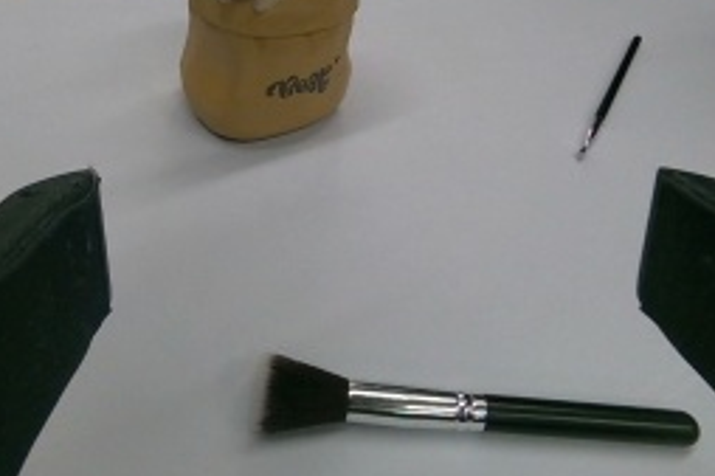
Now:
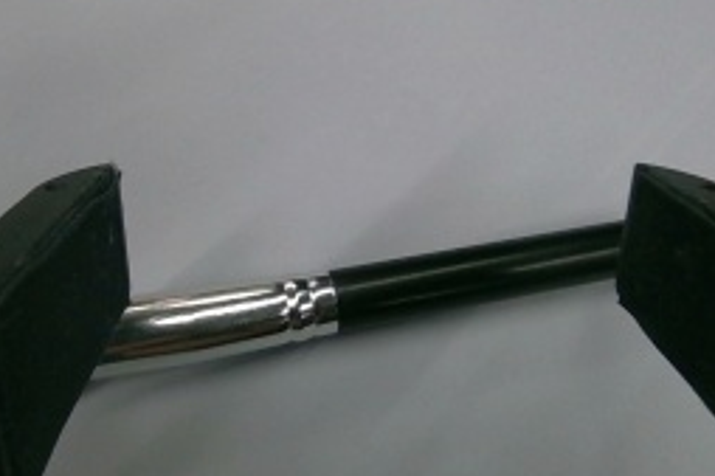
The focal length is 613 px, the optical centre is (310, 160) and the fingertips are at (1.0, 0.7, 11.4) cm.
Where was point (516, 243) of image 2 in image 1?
[597, 405]
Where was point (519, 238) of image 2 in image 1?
[596, 402]
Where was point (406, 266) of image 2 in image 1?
[527, 403]
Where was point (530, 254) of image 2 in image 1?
[605, 413]
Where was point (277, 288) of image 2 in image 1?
[452, 395]
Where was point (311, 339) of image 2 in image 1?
[466, 431]
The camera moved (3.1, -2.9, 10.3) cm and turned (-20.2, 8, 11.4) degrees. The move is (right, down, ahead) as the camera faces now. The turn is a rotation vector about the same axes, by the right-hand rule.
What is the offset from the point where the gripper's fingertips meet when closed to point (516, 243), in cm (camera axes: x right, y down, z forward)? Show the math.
Match in image 1: (597, 405)
Lens distortion: small
Corrected for the turn = (597, 405) rotated by (20.2, -8, -11.4) degrees = (503, 126)
Disparity in y = 126 - 243 = -117 px
Pixels from centre = 126 - 160 = -34 px
Depth = (focal length * move down - pixels from centre * move ahead) / disparity = (613 * (-2.9) - (-34) * 10.3) / (-117) = (-1777.7 - (-350.2)) / (-117) = -1427.5 / (-117) = 12.2 cm
Right of the camera = (x - centre x) * depth / focal length = (516 - 310) * 12.2 / 613 = 4.1 cm
Down from the camera = (y - centre y) * depth / focal length = (243 - 160) * 12.2 / 613 = 1.7 cm
From the fingertips = (right, down, depth) - fingertips = (4.1, 1.7, 12.2) - (1.0, 0.7, 11.4) = (3.1, 1.0, 0.8) cm
Between the fingers? maybe
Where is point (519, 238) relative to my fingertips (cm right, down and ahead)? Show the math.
Match in image 1: (596, 402)
Lens distortion: small
Corrected for the turn = (596, 402) rotated by (20.2, -8, -11.4) degrees = (502, 123)
Disparity in y = 123 - 238 = -115 px
Pixels from centre = 123 - 160 = -37 px
Depth = (focal length * move down - pixels from centre * move ahead) / disparity = (613 * (-2.9) - (-37) * 10.3) / (-115) = (-1777.7 - (-381.1)) / (-115) = -1396.6 / (-115) = 12.1 cm
Right of the camera = (x - centre x) * depth / focal length = (519 - 310) * 12.1 / 613 = 4.1 cm
Down from the camera = (y - centre y) * depth / focal length = (238 - 160) * 12.1 / 613 = 1.5 cm
From the fingertips = (right, down, depth) - fingertips = (4.1, 1.5, 12.1) - (1.0, 0.7, 11.4) = (3.1, 0.8, 0.7) cm
Between the fingers? maybe
